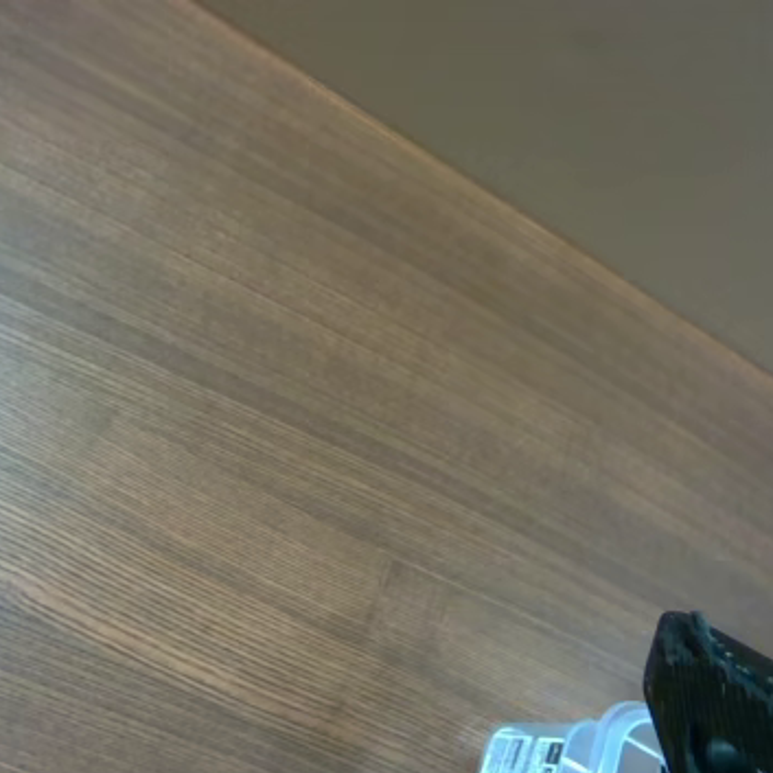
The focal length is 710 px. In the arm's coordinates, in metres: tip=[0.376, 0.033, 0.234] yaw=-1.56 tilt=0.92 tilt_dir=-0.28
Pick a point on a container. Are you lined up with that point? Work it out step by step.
Container: at (587, 754)
Where the gripper would land if lowered vertically: (101, 683)
Error right in the image ≈ 0.184 m
Error up in the image ≈ -0.025 m
Image right, in the arm's axes = (cos(yaw), sin(yaw)) = (cos(-1.56), sin(-1.56)) = (0.011, -1.000)
Image up, in the arm's axes = (-sin(yaw), cos(yaw)) = (1.000, 0.011)
Move = error right * image right + error up * image up = 0.184 * (0.011, -1.000) + (-0.025) * (1.000, 0.011) = (-0.023, -0.184) m
New position = tip + move = (0.376, 0.033) + (-0.023, -0.184) = (0.353, -0.151) m
Length of the move = sqrt((-0.023)^2 + (-0.184)^2) = 0.185 m
Lined up (within 0.02 m)? 0.185 >= 0.02, so no
